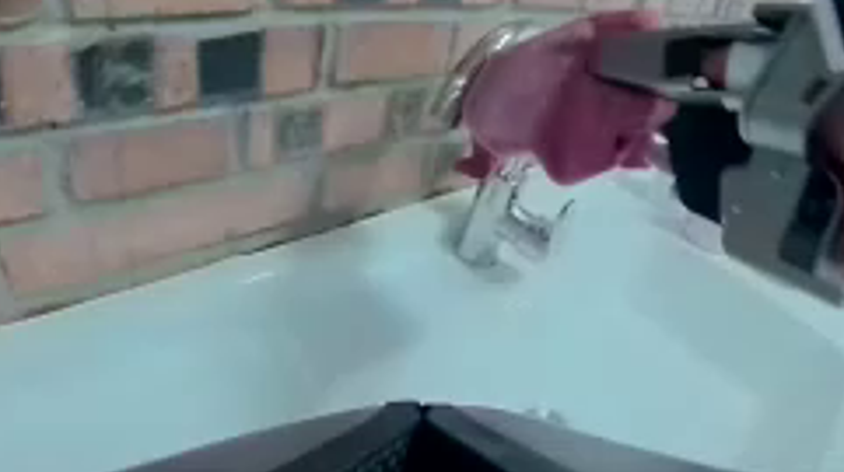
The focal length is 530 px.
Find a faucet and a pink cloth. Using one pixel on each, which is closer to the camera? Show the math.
Faucet: pixel (495, 225), depth ≈ 48.7 cm
Pink cloth: pixel (534, 99), depth ≈ 30.2 cm
Comparison: 30.2 < 48.7
Answer: pink cloth
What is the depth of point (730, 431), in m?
0.450
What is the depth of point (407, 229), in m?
0.501
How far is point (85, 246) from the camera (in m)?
0.312
